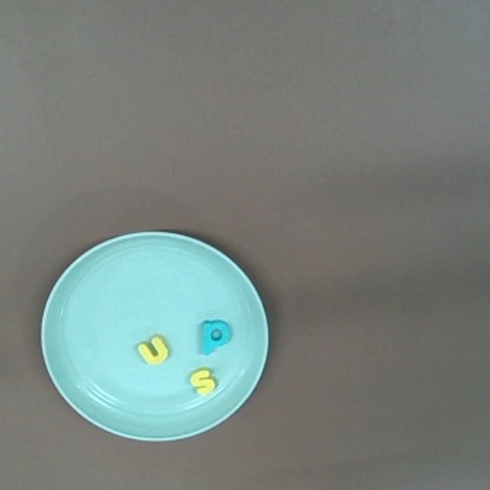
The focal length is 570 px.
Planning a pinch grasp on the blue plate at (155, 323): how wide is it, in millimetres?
196 millimeters
